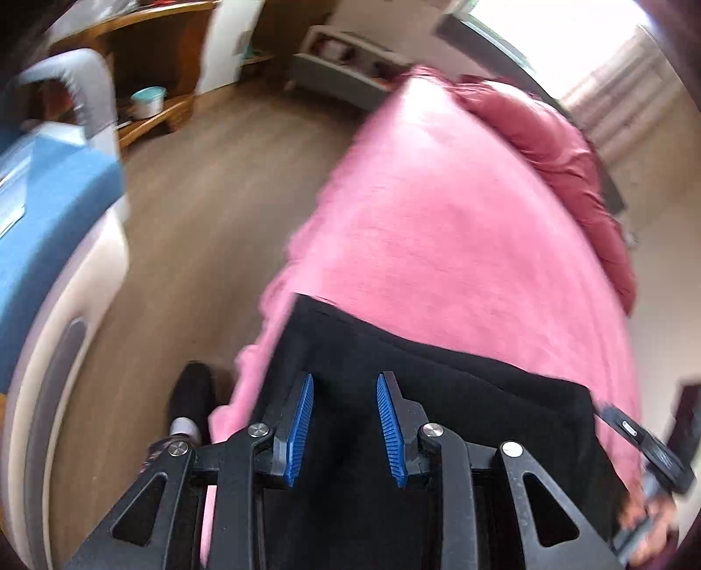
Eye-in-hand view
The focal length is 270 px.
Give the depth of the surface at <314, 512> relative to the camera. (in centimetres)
10.8cm.
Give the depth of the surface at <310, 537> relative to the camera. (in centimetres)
10.0cm.
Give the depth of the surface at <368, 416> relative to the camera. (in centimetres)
13.4cm.
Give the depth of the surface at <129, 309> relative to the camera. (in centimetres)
46.3cm.
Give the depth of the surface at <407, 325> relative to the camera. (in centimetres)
17.8cm.
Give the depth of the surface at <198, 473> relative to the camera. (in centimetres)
6.0cm.
